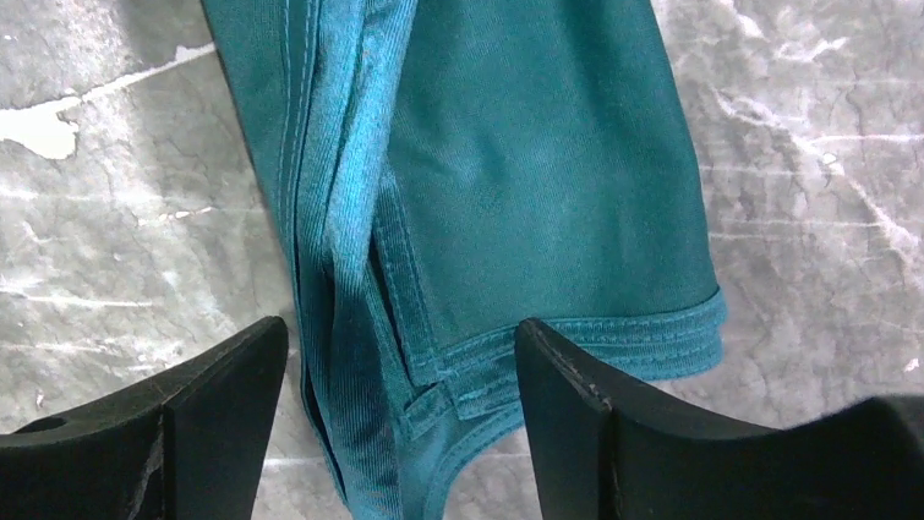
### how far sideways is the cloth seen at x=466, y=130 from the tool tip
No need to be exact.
0.02 m to the right

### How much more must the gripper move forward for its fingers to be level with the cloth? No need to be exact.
approximately 0.04 m

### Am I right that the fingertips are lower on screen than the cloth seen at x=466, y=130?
yes

